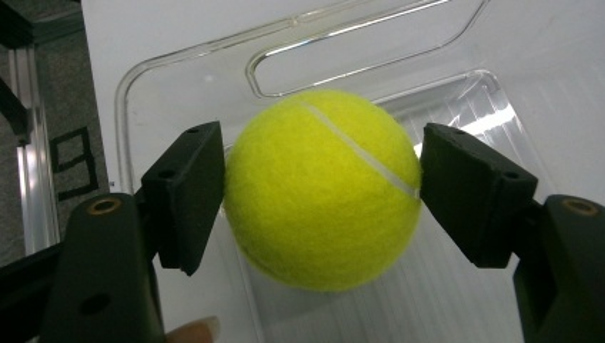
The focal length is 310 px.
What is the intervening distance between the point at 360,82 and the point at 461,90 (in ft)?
0.17

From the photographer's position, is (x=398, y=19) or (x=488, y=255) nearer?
(x=488, y=255)

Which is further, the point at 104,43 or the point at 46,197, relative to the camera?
the point at 46,197

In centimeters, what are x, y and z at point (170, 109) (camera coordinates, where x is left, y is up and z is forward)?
(7.2, 3.4, 16.7)

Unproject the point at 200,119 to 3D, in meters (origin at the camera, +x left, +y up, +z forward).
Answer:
(0.054, 0.028, 0.165)

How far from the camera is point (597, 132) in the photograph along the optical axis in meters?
0.15

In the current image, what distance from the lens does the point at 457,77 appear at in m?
0.16

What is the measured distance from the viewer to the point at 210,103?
0.547 feet

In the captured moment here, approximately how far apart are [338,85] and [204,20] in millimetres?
91

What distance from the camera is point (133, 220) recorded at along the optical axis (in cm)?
7.1

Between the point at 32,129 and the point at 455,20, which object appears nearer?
the point at 455,20

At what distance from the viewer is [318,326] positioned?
13.3 centimetres

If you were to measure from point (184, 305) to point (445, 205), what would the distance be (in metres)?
0.12

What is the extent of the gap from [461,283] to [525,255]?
0.07 m

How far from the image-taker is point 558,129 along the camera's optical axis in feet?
0.49

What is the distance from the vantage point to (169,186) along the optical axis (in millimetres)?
74

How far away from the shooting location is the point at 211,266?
0.475ft
